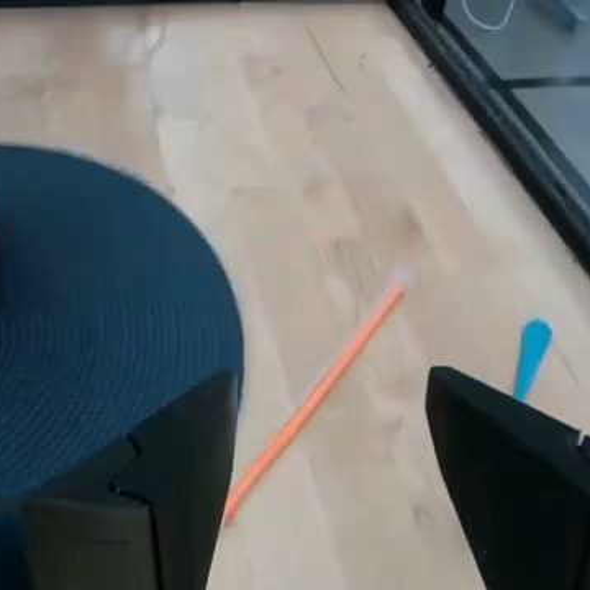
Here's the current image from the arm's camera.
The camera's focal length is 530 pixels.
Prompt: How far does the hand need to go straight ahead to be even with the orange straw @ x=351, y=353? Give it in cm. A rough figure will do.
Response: 21 centimeters forward.

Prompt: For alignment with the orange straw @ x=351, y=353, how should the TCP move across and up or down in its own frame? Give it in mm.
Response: You'd move 36 millimeters right and 99 millimeters down.

